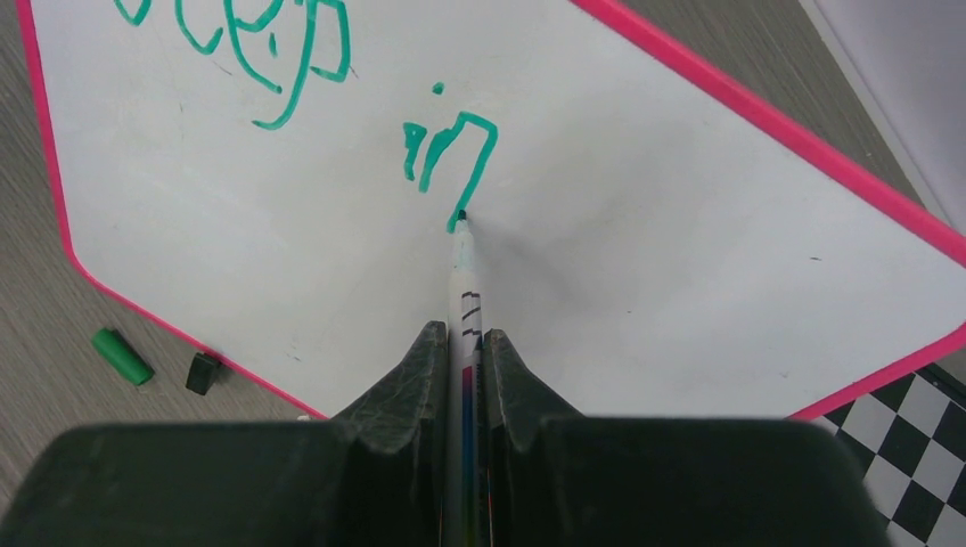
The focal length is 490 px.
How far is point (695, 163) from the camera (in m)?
0.155
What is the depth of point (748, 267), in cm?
17.0
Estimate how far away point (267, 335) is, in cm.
27.5
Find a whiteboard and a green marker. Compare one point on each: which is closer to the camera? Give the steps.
Whiteboard: pixel (715, 274), depth ~ 17.5 cm
Green marker: pixel (112, 347), depth ~ 31.2 cm
Compare the depths: 17.5 < 31.2
Closer: whiteboard
